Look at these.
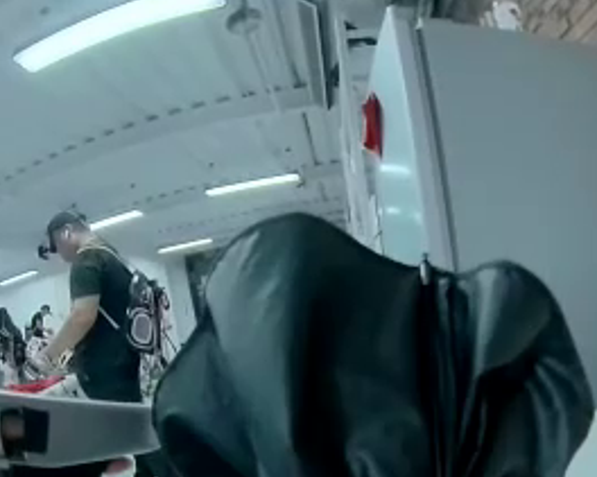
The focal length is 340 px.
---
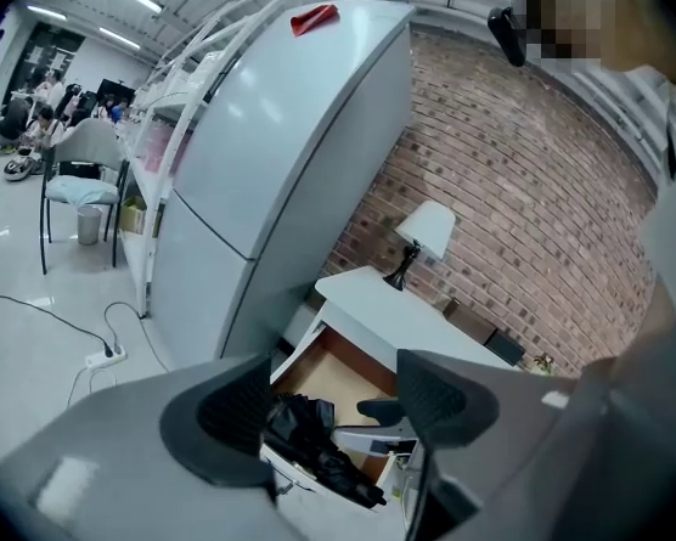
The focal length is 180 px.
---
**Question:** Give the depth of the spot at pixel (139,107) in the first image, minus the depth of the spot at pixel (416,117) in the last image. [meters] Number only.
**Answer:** 2.5

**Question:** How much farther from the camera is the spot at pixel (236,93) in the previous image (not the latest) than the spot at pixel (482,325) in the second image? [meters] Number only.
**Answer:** 2.7

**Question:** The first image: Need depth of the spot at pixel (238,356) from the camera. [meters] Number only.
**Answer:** 0.1

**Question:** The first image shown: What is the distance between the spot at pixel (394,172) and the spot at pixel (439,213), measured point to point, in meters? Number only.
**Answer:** 0.2

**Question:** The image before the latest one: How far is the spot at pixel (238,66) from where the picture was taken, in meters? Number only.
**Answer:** 3.0

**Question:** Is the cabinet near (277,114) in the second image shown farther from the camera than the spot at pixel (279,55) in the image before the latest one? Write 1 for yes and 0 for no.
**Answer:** 0

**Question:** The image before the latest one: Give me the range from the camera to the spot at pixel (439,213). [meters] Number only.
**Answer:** 0.6

